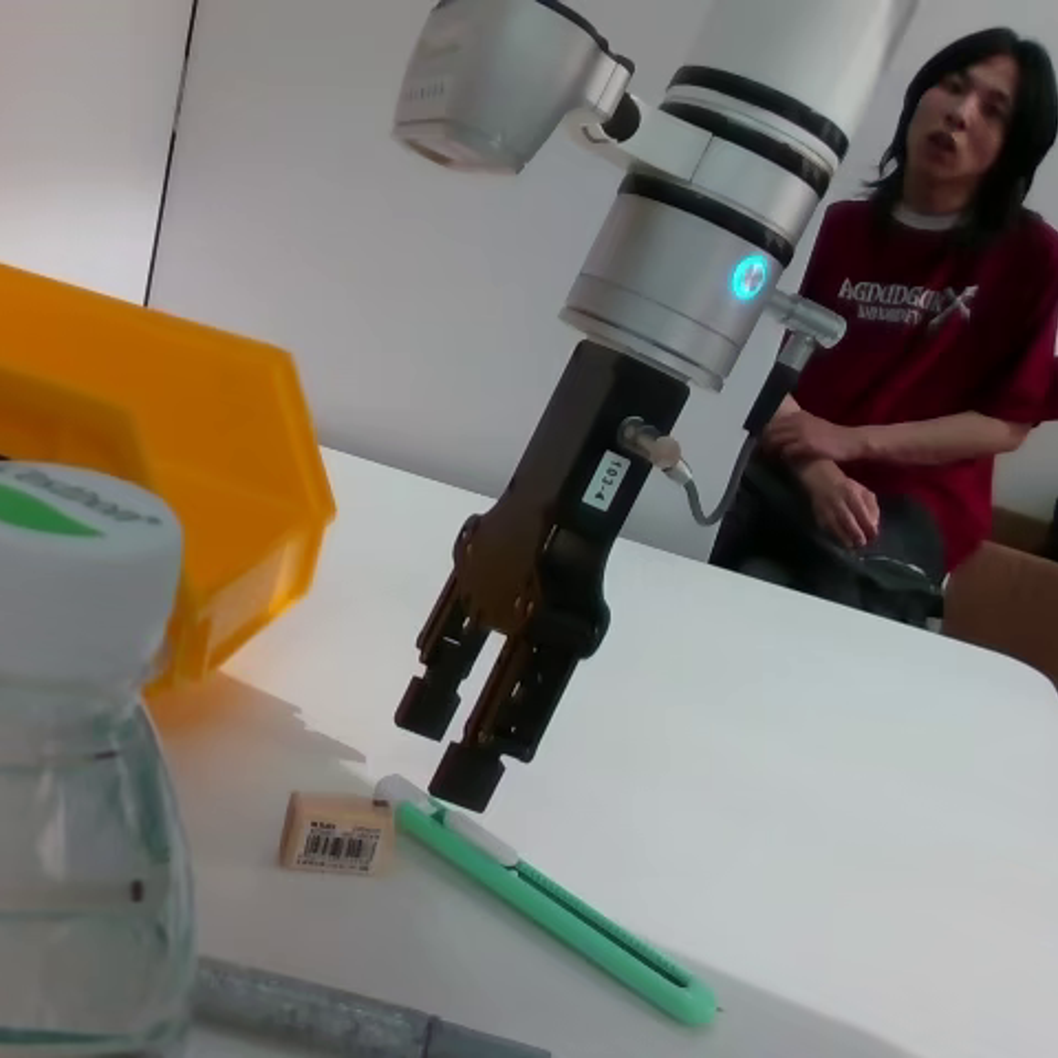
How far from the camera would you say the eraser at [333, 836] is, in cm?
41.9 cm
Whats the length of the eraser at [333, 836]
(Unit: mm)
36 mm
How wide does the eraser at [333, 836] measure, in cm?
2.4 cm
